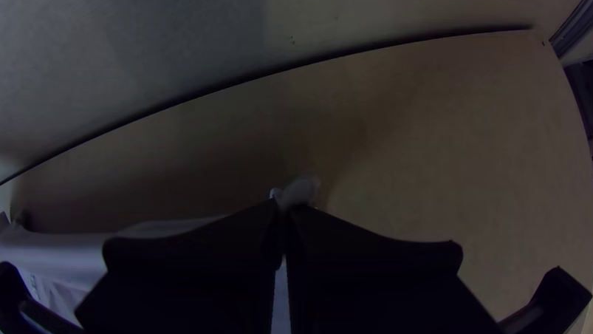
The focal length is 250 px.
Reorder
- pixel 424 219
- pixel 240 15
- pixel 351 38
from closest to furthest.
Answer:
pixel 240 15 → pixel 424 219 → pixel 351 38

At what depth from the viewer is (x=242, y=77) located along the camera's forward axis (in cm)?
20.1

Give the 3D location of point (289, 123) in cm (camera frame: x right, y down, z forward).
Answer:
(-0.5, -3.1, 18.0)

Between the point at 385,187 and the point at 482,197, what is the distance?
0.081 meters

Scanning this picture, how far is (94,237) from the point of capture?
187mm

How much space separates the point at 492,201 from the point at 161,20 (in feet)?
0.870

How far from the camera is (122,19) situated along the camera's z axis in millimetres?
110

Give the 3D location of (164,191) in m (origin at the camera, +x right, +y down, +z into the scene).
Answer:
(-0.107, 0.023, 0.187)

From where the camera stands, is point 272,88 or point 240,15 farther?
point 272,88

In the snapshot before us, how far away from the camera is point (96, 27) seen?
10.5 centimetres

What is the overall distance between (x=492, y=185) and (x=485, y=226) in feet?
0.102

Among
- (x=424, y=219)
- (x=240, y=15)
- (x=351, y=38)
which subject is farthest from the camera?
(x=351, y=38)

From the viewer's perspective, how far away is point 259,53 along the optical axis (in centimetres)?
18.1

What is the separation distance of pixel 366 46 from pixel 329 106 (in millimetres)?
67

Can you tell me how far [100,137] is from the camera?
0.682ft

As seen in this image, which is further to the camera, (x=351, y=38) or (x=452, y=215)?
(x=351, y=38)

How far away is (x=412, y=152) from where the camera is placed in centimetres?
16.5

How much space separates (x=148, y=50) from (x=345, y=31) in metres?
0.149

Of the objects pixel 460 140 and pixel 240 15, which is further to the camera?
pixel 460 140

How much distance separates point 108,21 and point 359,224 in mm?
212

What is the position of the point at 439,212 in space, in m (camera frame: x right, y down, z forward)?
(0.100, 0.034, 0.157)

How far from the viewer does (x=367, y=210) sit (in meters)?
0.165

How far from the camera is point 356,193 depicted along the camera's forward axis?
0.549 feet
